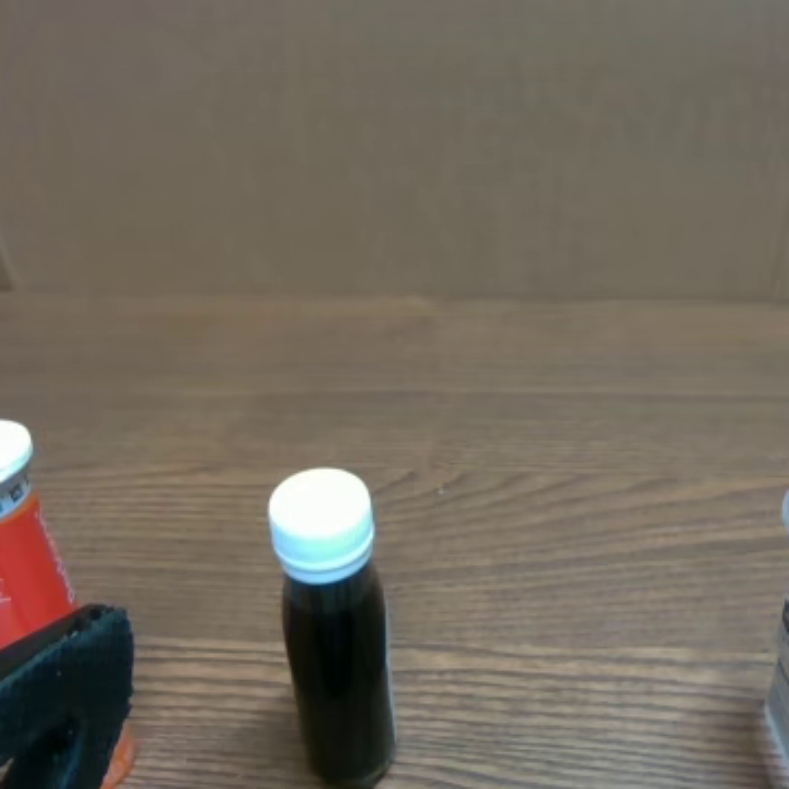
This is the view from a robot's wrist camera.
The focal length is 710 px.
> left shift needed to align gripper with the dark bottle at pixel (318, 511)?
yep
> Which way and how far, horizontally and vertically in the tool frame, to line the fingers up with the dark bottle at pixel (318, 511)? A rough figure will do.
42 mm to the left, 47 mm down
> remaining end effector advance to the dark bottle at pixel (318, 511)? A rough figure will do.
97 mm
